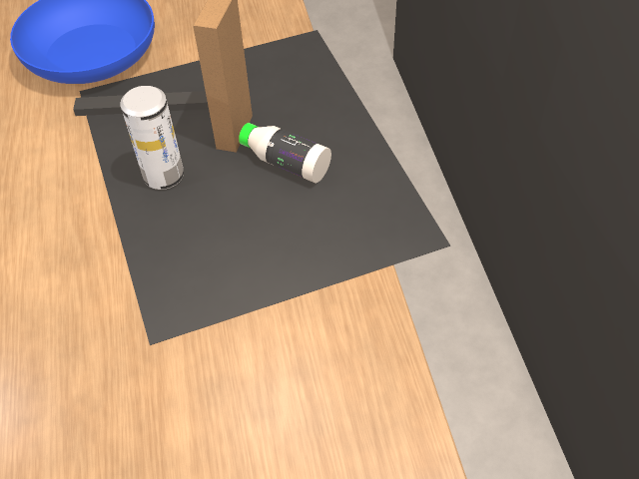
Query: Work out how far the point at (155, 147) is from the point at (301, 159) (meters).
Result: 0.178
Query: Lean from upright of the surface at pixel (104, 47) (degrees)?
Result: 90
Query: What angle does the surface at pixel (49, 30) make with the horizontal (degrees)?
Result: 36
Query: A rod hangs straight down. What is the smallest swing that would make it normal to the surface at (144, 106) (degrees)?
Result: 2
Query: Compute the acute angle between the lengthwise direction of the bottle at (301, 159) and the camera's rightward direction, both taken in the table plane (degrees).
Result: 31
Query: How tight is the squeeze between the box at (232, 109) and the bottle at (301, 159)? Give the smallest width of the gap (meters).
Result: 0.006
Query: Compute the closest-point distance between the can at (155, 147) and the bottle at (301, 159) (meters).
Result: 0.079
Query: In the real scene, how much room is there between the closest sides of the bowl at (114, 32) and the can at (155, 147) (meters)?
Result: 0.160
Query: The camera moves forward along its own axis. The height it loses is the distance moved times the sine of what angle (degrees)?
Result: 52
